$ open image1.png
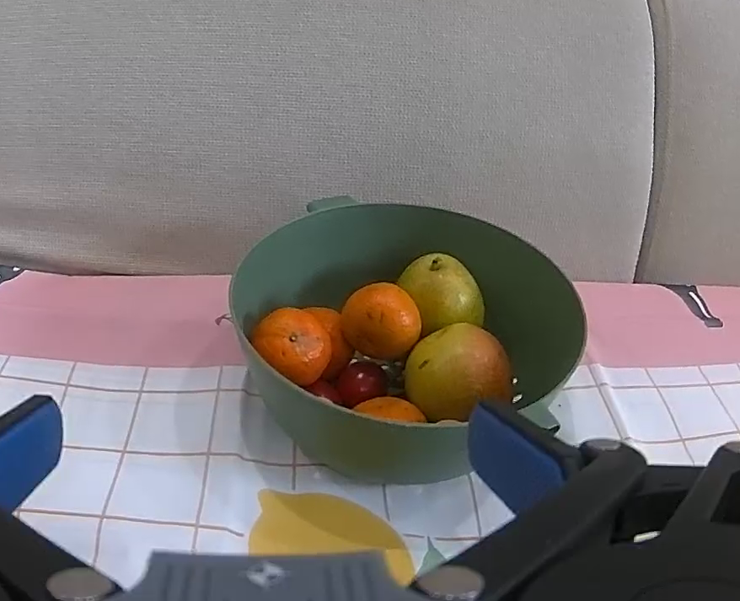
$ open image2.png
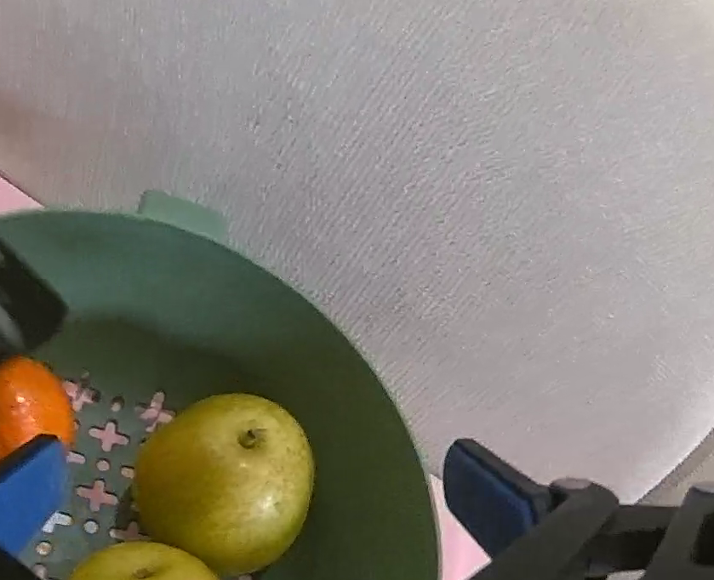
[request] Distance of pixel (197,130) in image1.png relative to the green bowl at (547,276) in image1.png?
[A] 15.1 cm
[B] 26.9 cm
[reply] B
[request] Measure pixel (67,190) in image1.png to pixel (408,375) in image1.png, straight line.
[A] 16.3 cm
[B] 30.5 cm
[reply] B
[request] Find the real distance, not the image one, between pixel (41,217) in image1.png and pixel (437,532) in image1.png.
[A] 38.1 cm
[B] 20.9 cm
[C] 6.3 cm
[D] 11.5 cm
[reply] A
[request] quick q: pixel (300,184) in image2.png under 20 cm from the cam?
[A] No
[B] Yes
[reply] A
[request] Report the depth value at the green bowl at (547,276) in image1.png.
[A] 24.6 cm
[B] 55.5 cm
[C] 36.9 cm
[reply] C
